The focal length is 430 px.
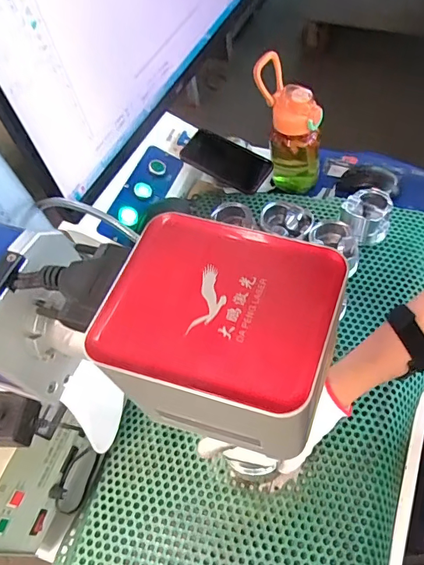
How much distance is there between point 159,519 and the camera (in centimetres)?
50.4

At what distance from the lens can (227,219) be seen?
73.9 centimetres

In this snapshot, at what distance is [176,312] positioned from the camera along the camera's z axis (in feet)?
0.75

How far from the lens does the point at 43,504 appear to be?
0.53 meters

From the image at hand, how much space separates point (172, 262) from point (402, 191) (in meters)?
0.67

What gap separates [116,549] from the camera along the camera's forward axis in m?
0.49

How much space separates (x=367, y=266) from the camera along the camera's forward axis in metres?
0.67

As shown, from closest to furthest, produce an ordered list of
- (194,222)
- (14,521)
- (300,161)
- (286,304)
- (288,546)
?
(286,304) → (194,222) → (288,546) → (14,521) → (300,161)

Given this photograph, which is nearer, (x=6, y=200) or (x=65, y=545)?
(x=6, y=200)

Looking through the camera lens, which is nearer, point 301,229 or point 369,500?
point 369,500

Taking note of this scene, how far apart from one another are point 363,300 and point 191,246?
46.3 cm

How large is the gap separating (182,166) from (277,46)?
190.9 centimetres

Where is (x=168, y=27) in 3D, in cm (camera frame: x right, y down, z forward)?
(-4.2, -29.2, 58.0)

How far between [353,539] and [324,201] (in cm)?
56.5

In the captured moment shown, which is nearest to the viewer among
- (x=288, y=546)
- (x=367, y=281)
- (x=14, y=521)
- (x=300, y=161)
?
(x=288, y=546)

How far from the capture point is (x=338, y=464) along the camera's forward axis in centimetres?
49.8

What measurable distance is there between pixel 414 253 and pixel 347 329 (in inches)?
7.55

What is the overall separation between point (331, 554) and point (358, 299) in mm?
368

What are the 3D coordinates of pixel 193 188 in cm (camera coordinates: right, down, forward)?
(-2.5, -16.5, 84.2)

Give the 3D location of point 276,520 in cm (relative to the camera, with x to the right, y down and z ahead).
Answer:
(7.9, 29.1, 47.5)

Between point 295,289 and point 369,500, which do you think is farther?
point 369,500

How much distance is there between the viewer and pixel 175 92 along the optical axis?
0.63 meters

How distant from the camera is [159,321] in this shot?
0.746ft
